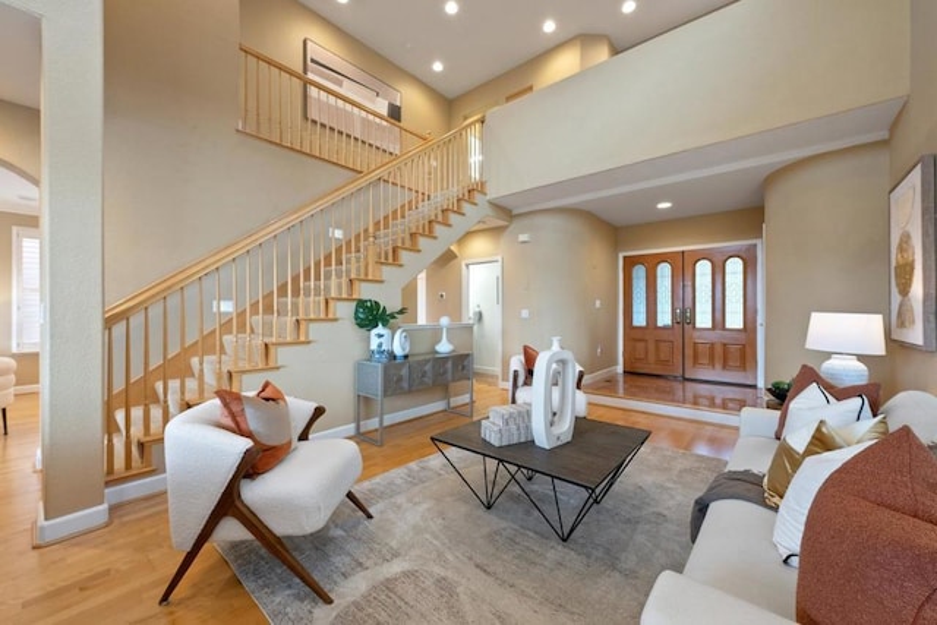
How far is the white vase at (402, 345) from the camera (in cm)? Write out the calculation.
Edges: (400, 327), (400, 359)
Actual size ≈ 30.2 cm
Size in pixels = 359 - 327 = 32 px
Focal length ≈ 380 px
Depth = focal length * actual size / size in pixels = 380 * 30.2 / 32 = 358.6 cm
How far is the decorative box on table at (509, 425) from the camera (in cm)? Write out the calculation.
Edges: (480, 425), (531, 425)
Actual size ≈ 29.7 cm
Size in pixels = 531 - 480 = 51 px
Depth = focal length * actual size / size in pixels = 380 * 29.7 / 51 = 221.3 cm
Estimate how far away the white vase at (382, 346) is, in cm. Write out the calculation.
Edges: (381, 326), (379, 361)
Actual size ≈ 33.3 cm
Size in pixels = sqrt((381 - 379)^2 + (361 - 326)^2) = 35 px
Depth = focal length * actual size / size in pixels = 380 * 33.3 / 35 = 361.5 cm
